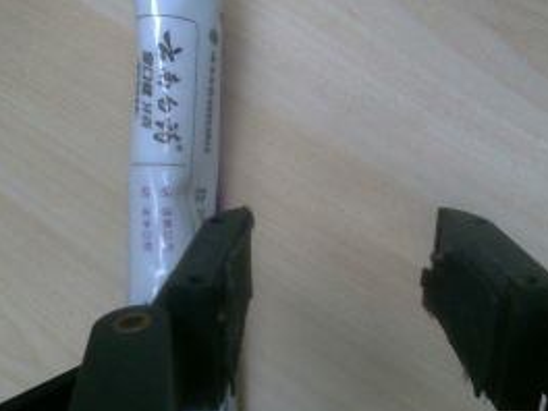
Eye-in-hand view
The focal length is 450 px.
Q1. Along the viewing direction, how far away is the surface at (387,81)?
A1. Around 6.1 inches.

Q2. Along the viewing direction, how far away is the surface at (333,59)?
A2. Around 6.3 inches.

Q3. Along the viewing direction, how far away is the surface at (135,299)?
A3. Around 5.6 inches.

